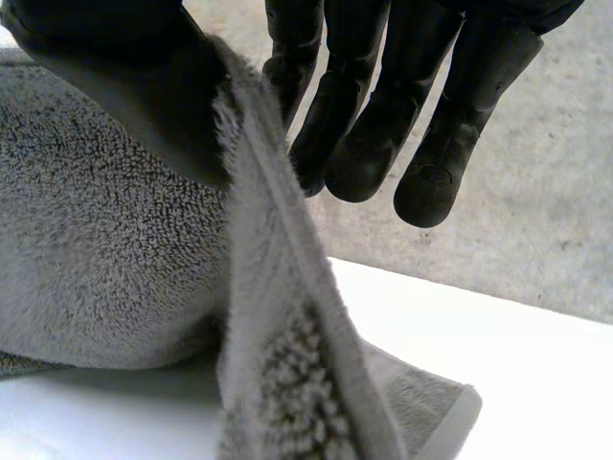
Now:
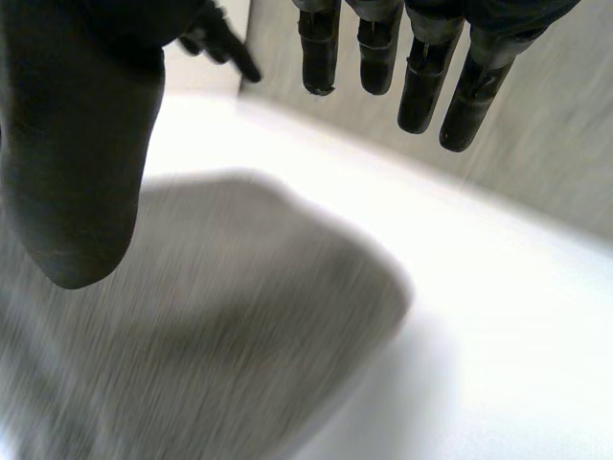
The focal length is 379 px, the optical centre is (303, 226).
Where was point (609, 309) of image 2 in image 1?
[420, 325]
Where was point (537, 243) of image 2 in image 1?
[368, 287]
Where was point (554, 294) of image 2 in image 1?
[380, 323]
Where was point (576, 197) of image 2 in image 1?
[389, 246]
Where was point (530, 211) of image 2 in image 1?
[362, 263]
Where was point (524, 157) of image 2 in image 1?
[347, 221]
